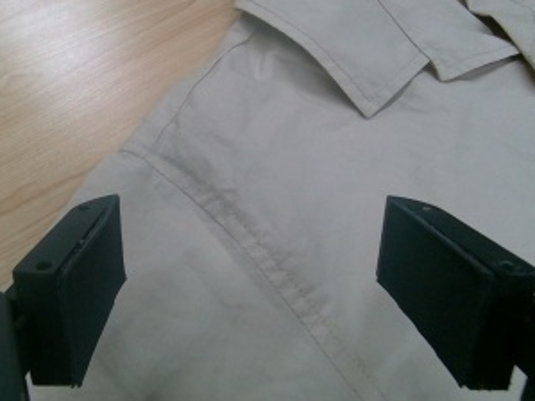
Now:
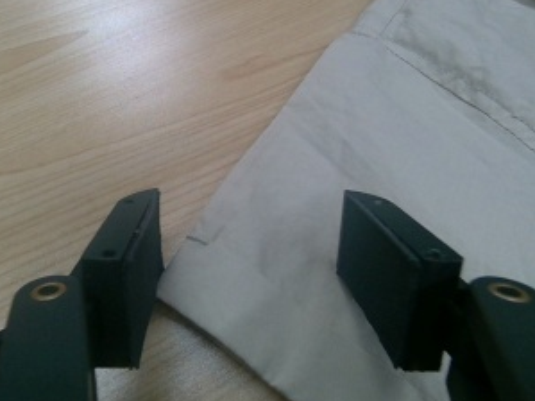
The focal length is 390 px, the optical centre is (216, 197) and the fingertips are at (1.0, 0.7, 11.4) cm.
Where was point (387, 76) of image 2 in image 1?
[147, 202]
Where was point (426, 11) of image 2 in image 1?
[191, 123]
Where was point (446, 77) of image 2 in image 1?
[204, 199]
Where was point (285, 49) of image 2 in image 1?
[57, 172]
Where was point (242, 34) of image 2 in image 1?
[18, 157]
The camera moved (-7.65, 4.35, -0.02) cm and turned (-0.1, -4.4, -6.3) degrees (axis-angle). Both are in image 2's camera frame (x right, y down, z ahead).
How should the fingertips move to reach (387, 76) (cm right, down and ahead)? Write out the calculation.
Same point in image 1: (147, 202)
Lens distortion: small
With the camera's turn undone = (147, 202) rotated by (0.1, 4.4, 6.3) degrees = (177, 195)
Shift in x = 177 - 387 = -210 px
Pixels from centre = 177 - 216 = -39 px
Depth = (focal length * move right - pixels from centre * move ahead) / shift = (390 * (-7.65) - (-39) * (-0.02)) / (-210) = (-2983.5 - 0.78) / (-210) = -2984.28 / (-210) = 14.2 cm
Right of the camera = (x - centre x) * depth / focal length = (387 - 216) * 14.2 / 390 = 6.2 cm
Down from the camera = (y - centre y) * depth / focal length = (76 - 197) * 14.2 / 390 = -4.4 cm
Offset = (right, down, depth) - fingertips = (6.2, -4.4, 14.2) - (1.0, 0.7, 11.4) = (5.2, -5.1, 2.8) cm
Between the fingers? no
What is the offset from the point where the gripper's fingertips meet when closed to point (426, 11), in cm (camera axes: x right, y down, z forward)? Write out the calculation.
Same point in image 1: (191, 123)
Lens distortion: small
With the camera's turn undone = (191, 123) rotated by (0.1, 4.4, 6.3) degrees = (229, 122)
Shift in x = 229 - 426 = -197 px
Pixels from centre = 229 - 216 = 13 px
Depth = (focal length * move right - pixels from centre * move ahead) / shift = (390 * (-7.65) - 13 * (-0.02)) / (-197) = (-2983.5 - (-0.26)) / (-197) = -2983.24 / (-197) = 15.1 cm
Right of the camera = (x - centre x) * depth / focal length = (426 - 216) * 15.1 / 390 = 8.1 cm
Down from the camera = (y - centre y) * depth / focal length = (11 - 197) * 15.1 / 390 = -7.2 cm
Offset = (right, down, depth) - fingertips = (8.1, -7.2, 15.1) - (1.0, 0.7, 11.4) = (7.1, -7.9, 3.7) cm
Between the fingers? no
